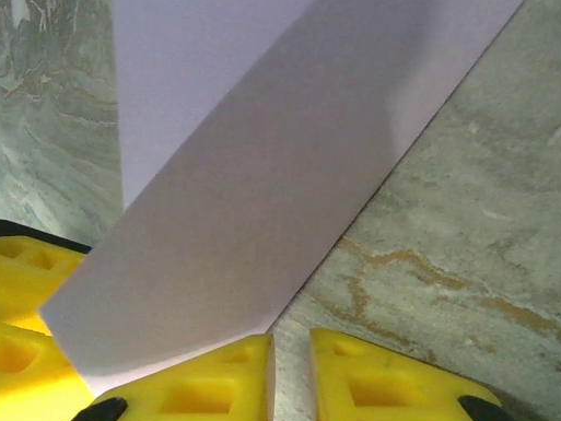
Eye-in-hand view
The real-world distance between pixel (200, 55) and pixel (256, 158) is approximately 1.3 in.
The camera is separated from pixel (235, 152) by 4.0 in.
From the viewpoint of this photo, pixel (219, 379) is 2.8 in away.
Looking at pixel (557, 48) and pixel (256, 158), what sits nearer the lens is pixel (557, 48).
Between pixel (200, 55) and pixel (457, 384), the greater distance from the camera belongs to pixel (200, 55).
